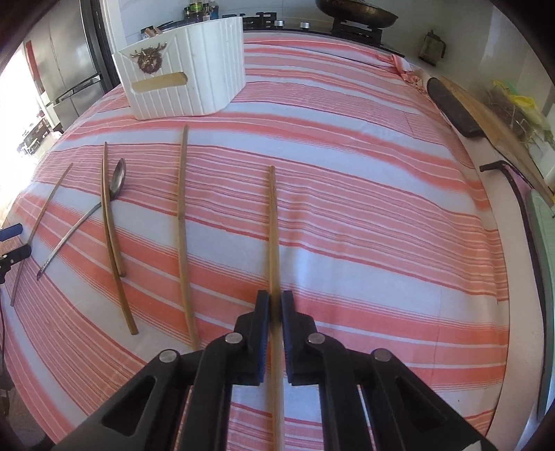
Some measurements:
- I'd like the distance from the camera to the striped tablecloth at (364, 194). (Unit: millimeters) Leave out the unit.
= 162
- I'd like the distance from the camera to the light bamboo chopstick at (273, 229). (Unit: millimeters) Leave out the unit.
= 147
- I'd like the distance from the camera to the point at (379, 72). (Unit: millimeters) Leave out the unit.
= 351
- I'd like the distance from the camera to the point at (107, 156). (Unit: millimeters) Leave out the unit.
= 197
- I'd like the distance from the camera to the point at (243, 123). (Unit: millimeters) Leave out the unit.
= 209
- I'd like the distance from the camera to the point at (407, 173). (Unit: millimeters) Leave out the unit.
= 175
